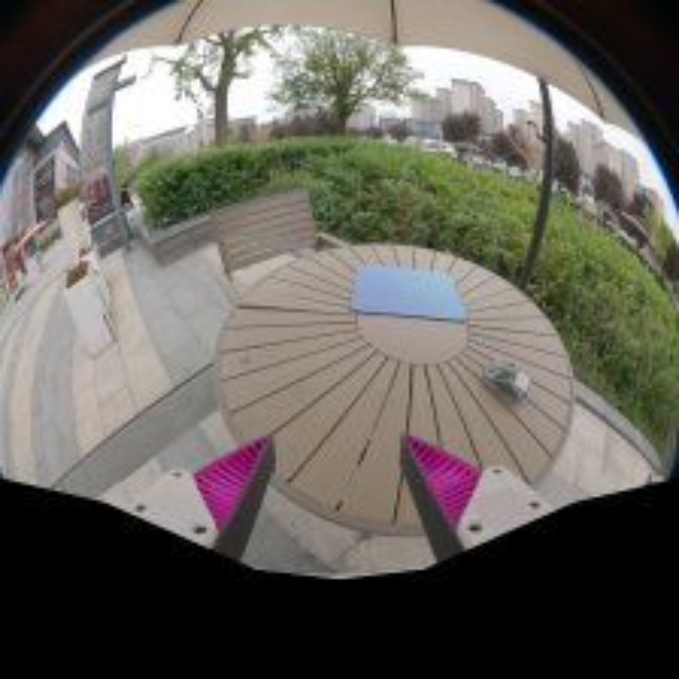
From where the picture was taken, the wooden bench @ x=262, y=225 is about 1080 mm away.
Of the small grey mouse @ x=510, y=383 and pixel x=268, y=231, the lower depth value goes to the small grey mouse @ x=510, y=383.
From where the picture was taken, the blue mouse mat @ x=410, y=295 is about 618 mm away.
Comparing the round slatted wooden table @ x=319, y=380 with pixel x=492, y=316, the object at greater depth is pixel x=492, y=316.
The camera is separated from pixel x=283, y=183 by 2526 mm.
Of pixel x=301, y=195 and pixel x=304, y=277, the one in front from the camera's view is pixel x=304, y=277.
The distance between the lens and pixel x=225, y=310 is 1835 mm.
